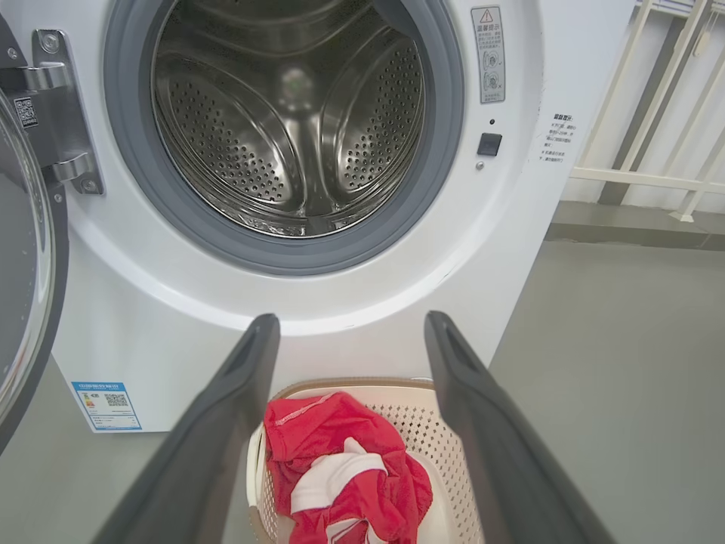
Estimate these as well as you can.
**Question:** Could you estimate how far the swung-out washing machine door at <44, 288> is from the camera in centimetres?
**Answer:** about 22.4 cm

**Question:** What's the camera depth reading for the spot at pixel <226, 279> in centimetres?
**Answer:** about 44.8 cm

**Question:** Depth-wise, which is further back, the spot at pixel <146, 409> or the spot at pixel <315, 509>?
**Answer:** the spot at pixel <146, 409>

